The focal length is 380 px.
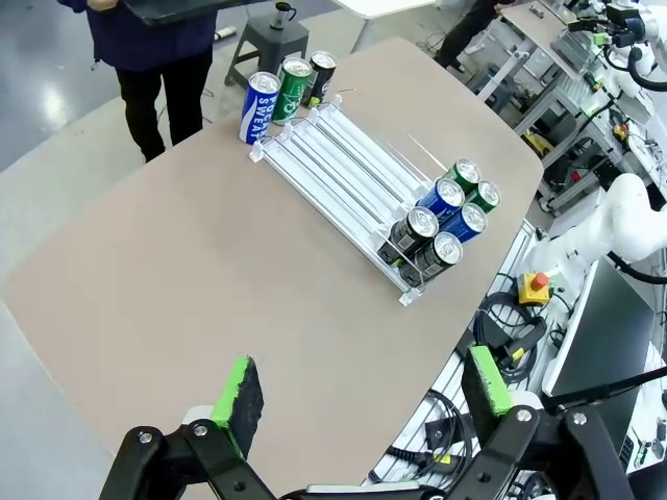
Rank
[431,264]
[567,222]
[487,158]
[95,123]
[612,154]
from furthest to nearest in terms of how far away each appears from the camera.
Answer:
1. [567,222]
2. [612,154]
3. [95,123]
4. [487,158]
5. [431,264]

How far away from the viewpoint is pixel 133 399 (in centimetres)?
43.5

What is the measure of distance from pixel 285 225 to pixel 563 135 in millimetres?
2534

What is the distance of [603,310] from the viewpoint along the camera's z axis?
36.71 inches

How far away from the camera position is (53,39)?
65.09 inches

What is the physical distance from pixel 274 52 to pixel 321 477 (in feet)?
5.642

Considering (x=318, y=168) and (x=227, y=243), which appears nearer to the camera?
(x=227, y=243)

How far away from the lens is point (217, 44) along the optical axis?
6.575 feet

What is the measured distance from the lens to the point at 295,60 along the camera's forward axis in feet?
1.958

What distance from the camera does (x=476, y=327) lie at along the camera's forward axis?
83.1 centimetres

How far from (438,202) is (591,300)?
747 millimetres

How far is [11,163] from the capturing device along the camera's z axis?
1309 mm

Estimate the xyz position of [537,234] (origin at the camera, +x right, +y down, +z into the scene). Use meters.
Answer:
(0.624, -0.060, 1.037)

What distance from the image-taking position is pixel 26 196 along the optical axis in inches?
50.71

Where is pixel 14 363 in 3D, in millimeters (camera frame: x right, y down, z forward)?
(-1217, 415, 1027)

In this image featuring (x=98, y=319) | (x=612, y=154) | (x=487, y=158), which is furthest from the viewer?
(x=612, y=154)

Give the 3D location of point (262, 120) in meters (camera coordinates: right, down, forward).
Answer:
(-0.119, -0.226, 0.604)

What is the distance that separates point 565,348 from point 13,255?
199.9 cm

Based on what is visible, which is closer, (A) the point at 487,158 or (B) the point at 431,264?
(B) the point at 431,264

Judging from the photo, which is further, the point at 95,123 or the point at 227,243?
the point at 95,123

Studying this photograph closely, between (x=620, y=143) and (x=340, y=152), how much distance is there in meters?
2.137

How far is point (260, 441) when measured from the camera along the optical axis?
18.49 inches
